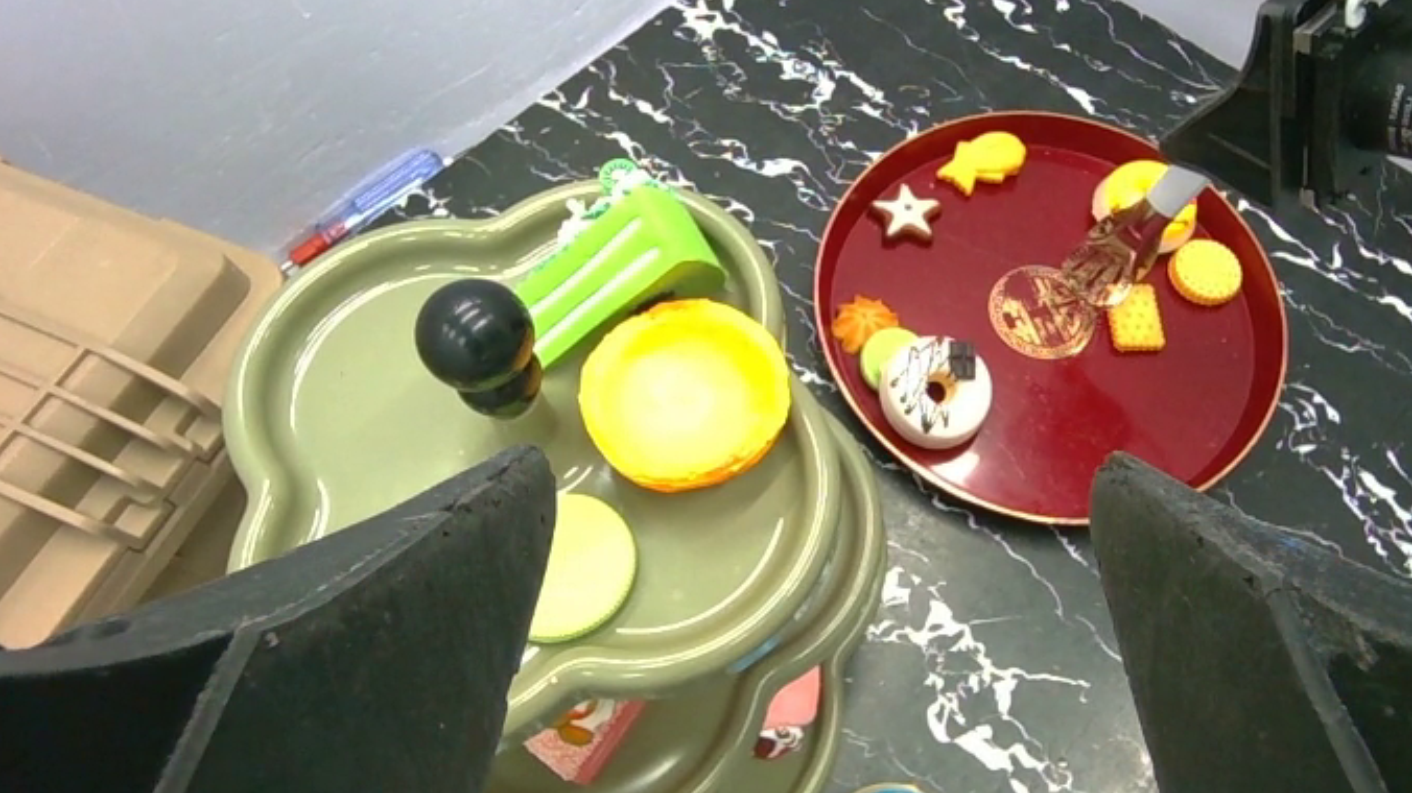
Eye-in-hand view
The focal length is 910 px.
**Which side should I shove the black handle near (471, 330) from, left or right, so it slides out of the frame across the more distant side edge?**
Left.

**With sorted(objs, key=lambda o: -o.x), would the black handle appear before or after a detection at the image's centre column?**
After.

